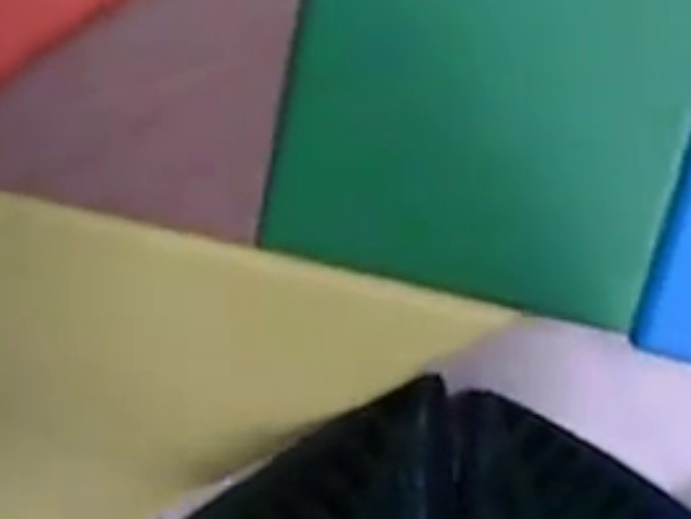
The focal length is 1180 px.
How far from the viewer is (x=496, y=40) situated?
10.7 centimetres

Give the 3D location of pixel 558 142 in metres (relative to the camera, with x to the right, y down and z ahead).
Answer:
(0.020, -0.011, 0.110)

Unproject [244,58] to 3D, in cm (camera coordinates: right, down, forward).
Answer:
(-0.9, -1.9, 11.2)

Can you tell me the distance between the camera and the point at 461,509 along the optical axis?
0.123m

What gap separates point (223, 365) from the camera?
0.412 feet

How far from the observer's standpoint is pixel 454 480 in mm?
124

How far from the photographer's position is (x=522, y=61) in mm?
108

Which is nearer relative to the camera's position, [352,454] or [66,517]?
[352,454]

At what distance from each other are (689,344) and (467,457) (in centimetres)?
2.5

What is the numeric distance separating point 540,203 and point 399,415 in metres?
0.026

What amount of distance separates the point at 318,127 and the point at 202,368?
1.16 inches

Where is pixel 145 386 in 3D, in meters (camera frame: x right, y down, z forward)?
(-0.021, 0.013, 0.128)

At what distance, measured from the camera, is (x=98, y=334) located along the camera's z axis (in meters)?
0.127

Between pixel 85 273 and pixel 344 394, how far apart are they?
0.029 meters

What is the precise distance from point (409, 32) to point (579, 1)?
0.016 meters

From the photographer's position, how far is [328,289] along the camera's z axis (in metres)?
0.120

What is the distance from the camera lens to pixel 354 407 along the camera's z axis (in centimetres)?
12.4

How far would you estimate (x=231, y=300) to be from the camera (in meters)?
0.122
